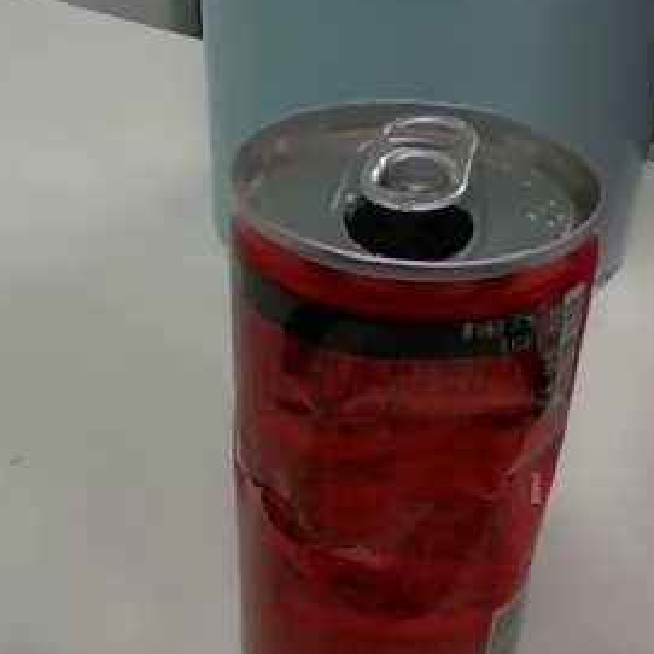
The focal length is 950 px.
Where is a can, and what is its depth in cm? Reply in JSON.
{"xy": [409, 334], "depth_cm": 11.6}
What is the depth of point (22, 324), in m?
0.28
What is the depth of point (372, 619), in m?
0.14
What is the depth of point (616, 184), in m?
0.29
